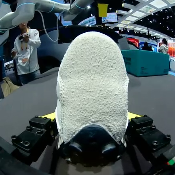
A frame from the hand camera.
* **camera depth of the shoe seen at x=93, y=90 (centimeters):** 6.1
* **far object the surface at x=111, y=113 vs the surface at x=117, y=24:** surface at x=117, y=24
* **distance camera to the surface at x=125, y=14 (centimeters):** 411.6
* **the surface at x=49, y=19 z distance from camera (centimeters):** 258.1
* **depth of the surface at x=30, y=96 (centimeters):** 25.0
